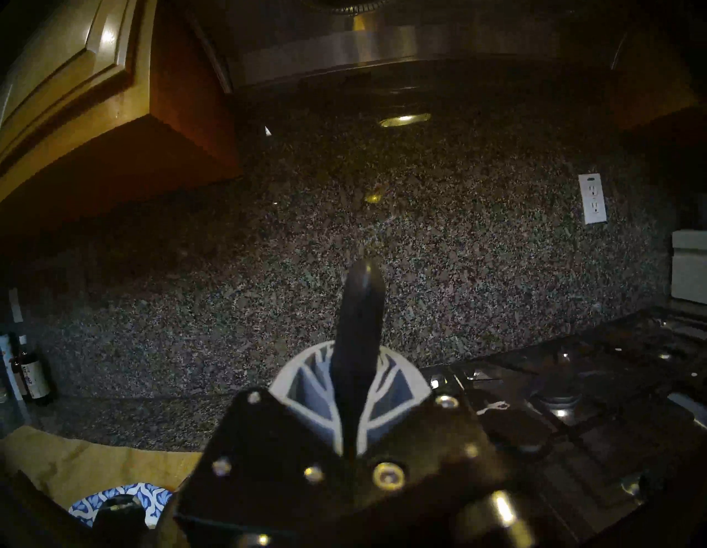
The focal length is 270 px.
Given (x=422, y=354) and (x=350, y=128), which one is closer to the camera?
(x=350, y=128)

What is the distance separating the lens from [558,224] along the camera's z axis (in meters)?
0.531

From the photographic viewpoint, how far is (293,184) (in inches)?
20.92

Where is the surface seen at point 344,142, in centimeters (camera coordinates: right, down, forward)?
(-0.8, -25.9, 52.3)

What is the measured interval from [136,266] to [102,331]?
20.1cm

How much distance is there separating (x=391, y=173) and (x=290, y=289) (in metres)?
0.309

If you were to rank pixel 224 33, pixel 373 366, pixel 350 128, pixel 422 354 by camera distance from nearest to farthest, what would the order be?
pixel 373 366 → pixel 224 33 → pixel 350 128 → pixel 422 354

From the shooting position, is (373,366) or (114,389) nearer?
(373,366)

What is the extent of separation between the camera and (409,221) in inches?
21.07

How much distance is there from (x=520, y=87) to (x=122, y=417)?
1134 mm

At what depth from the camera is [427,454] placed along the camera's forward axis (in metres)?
0.058

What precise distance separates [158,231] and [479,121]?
2.361 feet

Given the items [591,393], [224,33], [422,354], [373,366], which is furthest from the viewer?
[422,354]

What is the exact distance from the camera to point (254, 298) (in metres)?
0.552

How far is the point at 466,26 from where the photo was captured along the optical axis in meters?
0.423

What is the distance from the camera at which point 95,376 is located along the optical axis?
0.574 metres

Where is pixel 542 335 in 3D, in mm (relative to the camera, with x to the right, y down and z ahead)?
(431, 142, 552)

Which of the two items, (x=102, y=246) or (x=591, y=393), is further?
(x=102, y=246)

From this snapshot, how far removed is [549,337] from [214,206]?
0.783 metres

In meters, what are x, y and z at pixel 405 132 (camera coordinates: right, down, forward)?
(0.113, -0.280, 0.520)

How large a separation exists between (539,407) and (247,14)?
73.5cm

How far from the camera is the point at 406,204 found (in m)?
0.532

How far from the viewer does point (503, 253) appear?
0.538 metres
